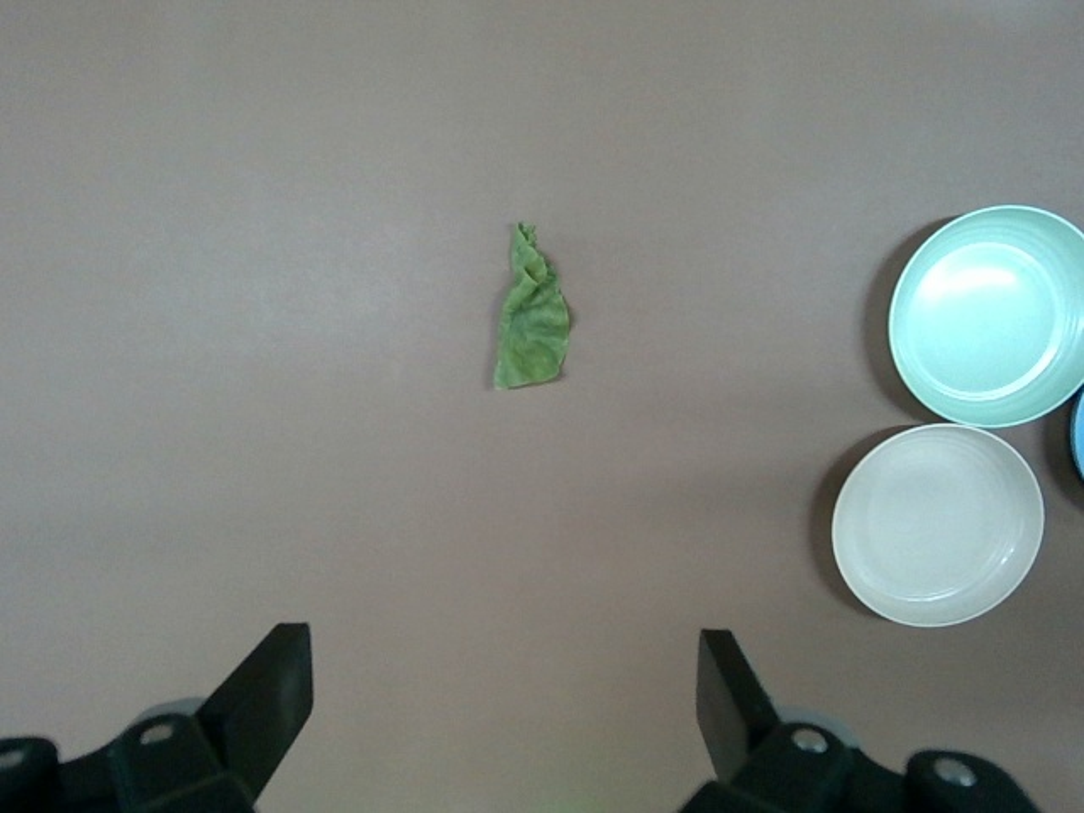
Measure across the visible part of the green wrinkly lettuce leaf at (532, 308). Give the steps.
Physical span: about 5.9 cm
Edges: (504, 305), (568, 312)
Span in pixels = sqrt((568 - 504)^2 + (312 - 305)^2) = 64 px
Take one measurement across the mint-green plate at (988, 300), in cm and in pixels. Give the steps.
Physical span: about 19.4 cm
Edges: (986, 209), (986, 425)
Span in pixels = 425 - 209 = 216 px
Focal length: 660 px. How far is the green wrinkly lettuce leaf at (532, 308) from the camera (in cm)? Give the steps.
Depth = focal length * physical span / span in pixels = 660 * 5.9 / 64 = 60.8 cm
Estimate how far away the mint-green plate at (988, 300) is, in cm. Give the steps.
Depth = focal length * physical span / span in pixels = 660 * 19.4 / 216 = 59.3 cm
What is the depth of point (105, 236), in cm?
60.8
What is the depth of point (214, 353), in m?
0.622
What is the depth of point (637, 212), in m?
0.599
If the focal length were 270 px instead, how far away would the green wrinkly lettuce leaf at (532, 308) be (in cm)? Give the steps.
Depth = focal length * physical span / span in pixels = 270 * 5.9 / 64 = 24.9 cm
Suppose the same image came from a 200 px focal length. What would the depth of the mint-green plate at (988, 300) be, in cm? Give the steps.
Depth = focal length * physical span / span in pixels = 200 * 19.4 / 216 = 18.0 cm
